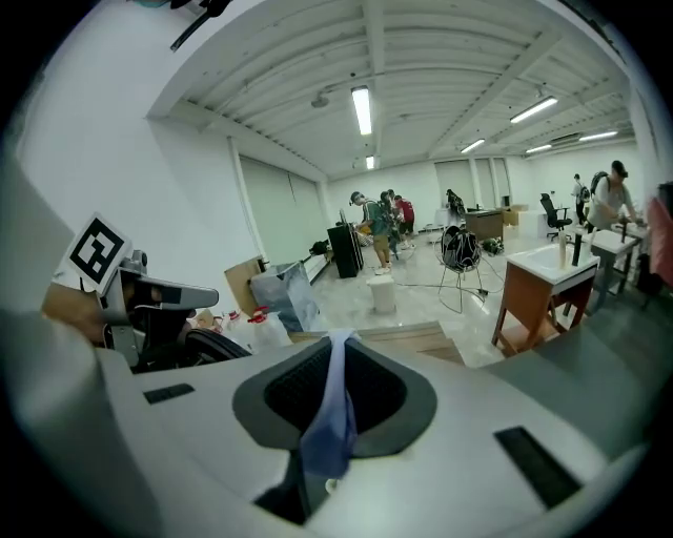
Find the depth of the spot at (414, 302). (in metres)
It's 1.838 metres away.
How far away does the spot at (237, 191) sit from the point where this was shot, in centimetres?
Maybe 171.9 centimetres.
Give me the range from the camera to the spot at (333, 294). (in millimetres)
It's about 2648 millimetres away.
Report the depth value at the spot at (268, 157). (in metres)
Close to 2.434 metres.
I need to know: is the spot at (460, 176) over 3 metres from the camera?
yes
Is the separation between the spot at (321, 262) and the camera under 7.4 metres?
yes
